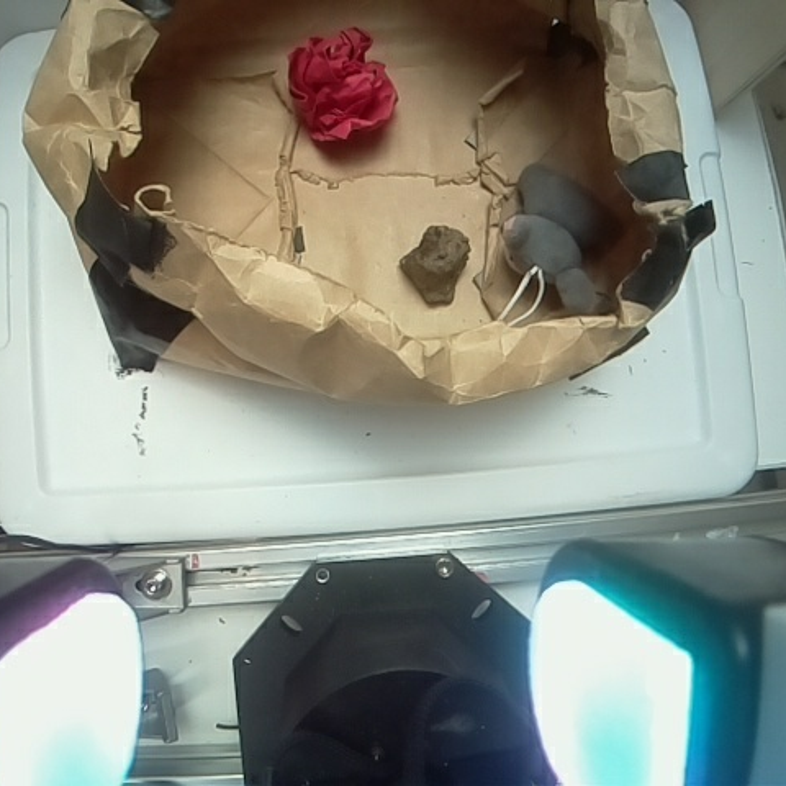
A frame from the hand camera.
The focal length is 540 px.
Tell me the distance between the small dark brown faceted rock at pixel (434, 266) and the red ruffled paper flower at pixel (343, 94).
approx. 0.097m
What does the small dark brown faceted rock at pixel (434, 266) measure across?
approx. 0.029m
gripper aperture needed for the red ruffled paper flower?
approx. 0.047m
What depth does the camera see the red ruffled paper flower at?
approx. 0.264m
